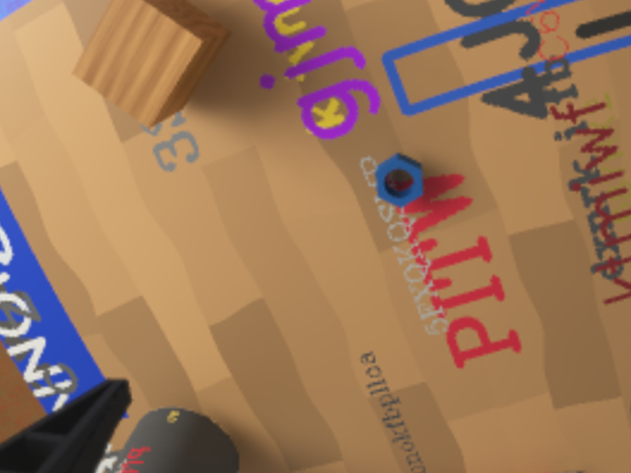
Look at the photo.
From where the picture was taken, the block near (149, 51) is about 20.5 centimeters away.
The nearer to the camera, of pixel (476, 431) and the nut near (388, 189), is the nut near (388, 189).
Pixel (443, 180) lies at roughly 23.8 centimeters from the camera.
